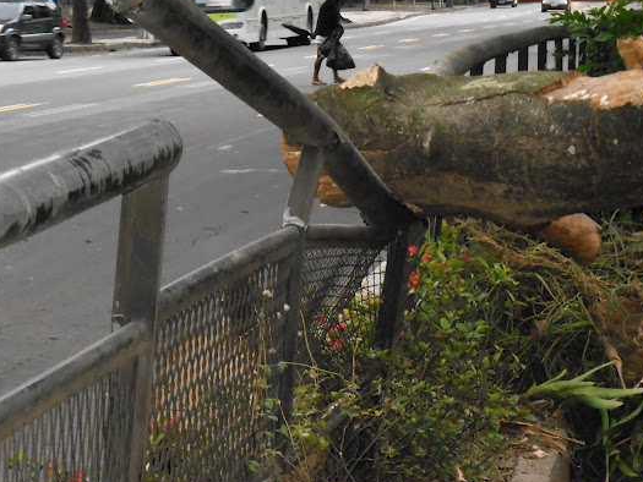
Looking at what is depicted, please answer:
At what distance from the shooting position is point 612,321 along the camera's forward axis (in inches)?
184

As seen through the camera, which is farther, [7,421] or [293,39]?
[293,39]

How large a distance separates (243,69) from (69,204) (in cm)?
103

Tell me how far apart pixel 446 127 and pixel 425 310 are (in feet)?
2.09

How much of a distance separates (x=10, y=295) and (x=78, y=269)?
2.61 feet

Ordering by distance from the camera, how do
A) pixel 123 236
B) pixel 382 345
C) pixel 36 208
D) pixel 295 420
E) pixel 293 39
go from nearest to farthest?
pixel 36 208
pixel 123 236
pixel 295 420
pixel 382 345
pixel 293 39

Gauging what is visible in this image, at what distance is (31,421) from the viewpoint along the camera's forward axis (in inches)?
69.5

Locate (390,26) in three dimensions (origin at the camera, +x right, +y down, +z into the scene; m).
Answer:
(2.99, -9.38, 55.46)

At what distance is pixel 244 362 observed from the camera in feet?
9.03

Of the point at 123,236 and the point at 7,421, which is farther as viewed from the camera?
the point at 123,236

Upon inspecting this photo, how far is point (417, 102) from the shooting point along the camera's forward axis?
4.29 m

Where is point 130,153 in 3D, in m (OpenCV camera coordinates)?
(-0.29, -0.13, 1.90)

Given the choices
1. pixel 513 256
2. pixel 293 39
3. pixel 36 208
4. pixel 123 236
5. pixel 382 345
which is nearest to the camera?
pixel 36 208

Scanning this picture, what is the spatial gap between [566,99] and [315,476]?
4.84ft

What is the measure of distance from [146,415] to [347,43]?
126 feet

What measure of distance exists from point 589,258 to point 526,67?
12.6 ft

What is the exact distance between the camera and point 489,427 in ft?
12.8

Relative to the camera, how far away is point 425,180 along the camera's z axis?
4182 mm

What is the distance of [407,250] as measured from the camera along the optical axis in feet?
13.4

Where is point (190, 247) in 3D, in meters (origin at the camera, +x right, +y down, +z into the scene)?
(-1.00, 0.05, 9.69)

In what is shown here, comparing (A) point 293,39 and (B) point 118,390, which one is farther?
(A) point 293,39

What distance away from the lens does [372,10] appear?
76914 mm

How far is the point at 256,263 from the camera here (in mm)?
2694
